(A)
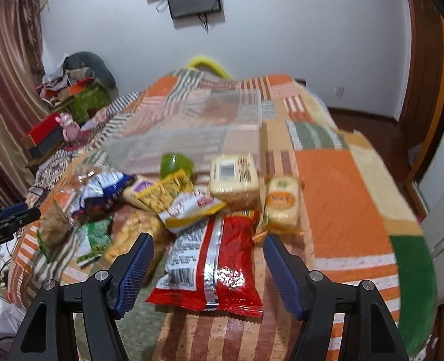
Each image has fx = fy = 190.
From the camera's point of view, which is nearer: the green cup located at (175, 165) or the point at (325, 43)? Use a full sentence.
Comparing how far the green cup located at (175, 165) and the point at (325, 43) are from the camera, the nearer is the green cup located at (175, 165).
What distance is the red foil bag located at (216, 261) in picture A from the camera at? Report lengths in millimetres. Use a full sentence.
The z-distance from the camera to the red foil bag located at (216, 261) in picture A is 137 mm.
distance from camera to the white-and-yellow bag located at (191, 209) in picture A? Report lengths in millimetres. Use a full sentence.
Along the camera's viewing axis, the white-and-yellow bag located at (191, 209) in picture A is 171 mm out.
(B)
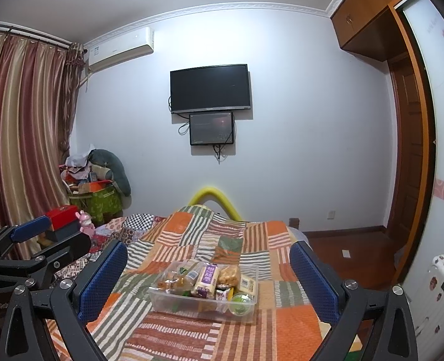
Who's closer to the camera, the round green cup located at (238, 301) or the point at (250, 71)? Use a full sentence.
In the comparison between the round green cup located at (238, 301) and the point at (250, 71), the closer to the camera is the round green cup located at (238, 301).
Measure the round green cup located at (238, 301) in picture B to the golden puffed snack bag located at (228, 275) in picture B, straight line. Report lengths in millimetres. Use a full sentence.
distance from the round green cup located at (238, 301) in picture B to the golden puffed snack bag located at (228, 275) in picture B is roughly 72 mm
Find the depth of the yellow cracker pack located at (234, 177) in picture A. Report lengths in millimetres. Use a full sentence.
The z-distance from the camera to the yellow cracker pack located at (234, 177) in picture A is 192 mm.
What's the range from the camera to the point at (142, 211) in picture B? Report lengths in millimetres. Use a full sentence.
The photo places the point at (142, 211) in picture B at a depth of 1950 mm.
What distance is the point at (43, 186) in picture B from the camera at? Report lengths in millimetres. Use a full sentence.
The camera depth at the point at (43, 186) in picture B is 1288 mm.
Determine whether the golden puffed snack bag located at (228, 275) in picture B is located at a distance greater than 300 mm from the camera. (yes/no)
yes
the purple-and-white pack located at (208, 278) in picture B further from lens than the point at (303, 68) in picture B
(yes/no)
no
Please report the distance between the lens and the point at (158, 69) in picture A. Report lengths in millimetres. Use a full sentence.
From where the picture was taken, the point at (158, 69) in picture A is about 1442 mm away.
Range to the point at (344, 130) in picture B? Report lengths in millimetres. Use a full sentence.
The camera sees the point at (344, 130) in picture B at a depth of 1591 mm.
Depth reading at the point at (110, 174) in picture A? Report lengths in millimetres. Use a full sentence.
The camera sees the point at (110, 174) in picture A at a depth of 249 mm.
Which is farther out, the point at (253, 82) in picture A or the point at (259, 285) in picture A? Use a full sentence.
From the camera's viewpoint, the farther of the point at (253, 82) in picture A and the point at (259, 285) in picture A is the point at (253, 82) in picture A.
